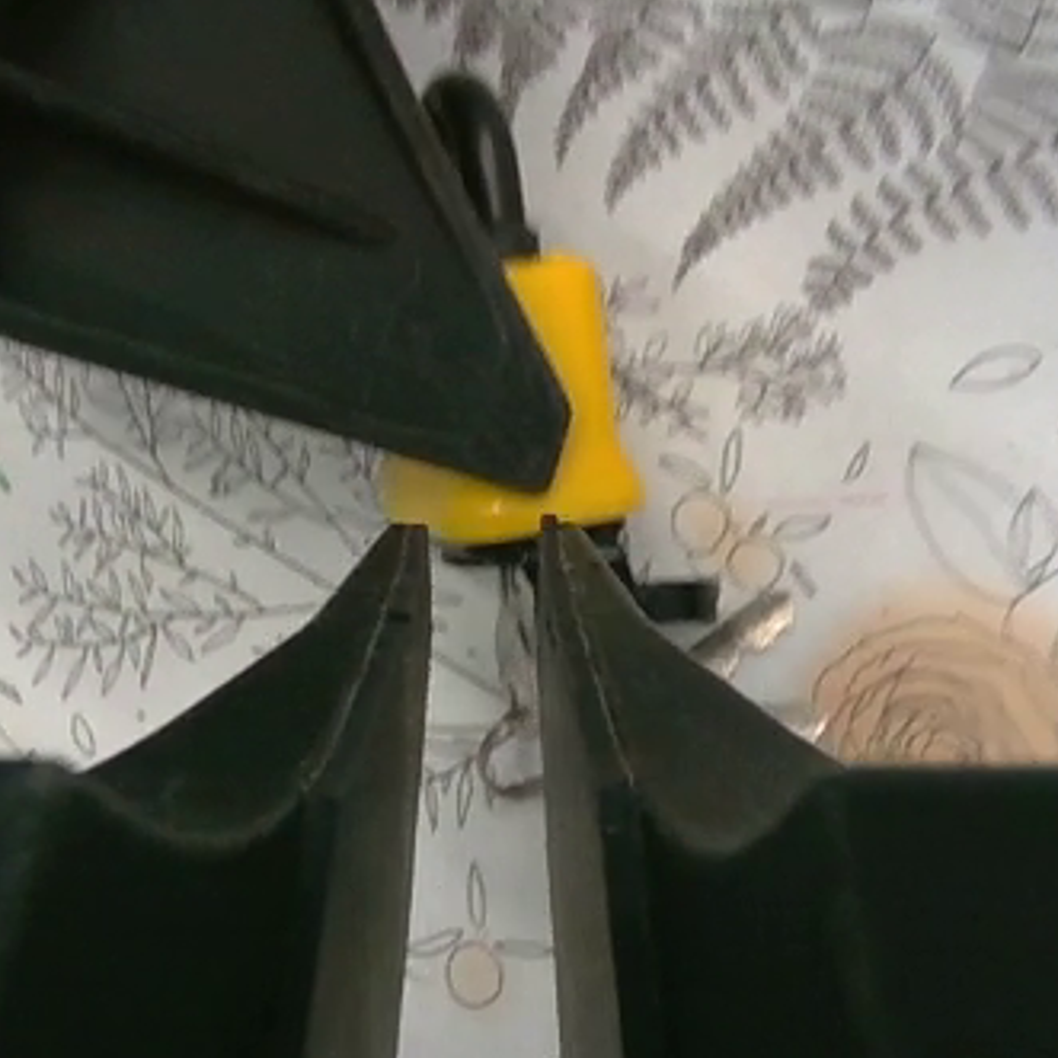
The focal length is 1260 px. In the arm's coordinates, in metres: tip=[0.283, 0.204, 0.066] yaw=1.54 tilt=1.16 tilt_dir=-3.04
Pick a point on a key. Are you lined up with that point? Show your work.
Key: pixel (752, 634)
Spot straight below the gripper: (495, 558)
Gap right in the image ≈ 0.025 m
Gap up in the image ≈ -0.006 m
Image right, in the arm's axes = (cos(yaw), sin(yaw)) = (cos(1.54), sin(1.54)) = (0.031, 1.000)
Image up, in the arm's axes = (-sin(yaw), cos(yaw)) = (-1.000, 0.031)
Move = gap right · image right + gap up · image up = 0.025 · (0.031, 1.000) + (-0.006) · (-1.000, 0.031) = (0.007, 0.025) m
Goal = tip + move = (0.283, 0.204) + (0.007, 0.025) = (0.290, 0.229) m
Distance to move = √(0.007² + 0.025²) = 0.026 m
Lined up (within 0.02 m)? 0.026 ≥ 0.02, so no
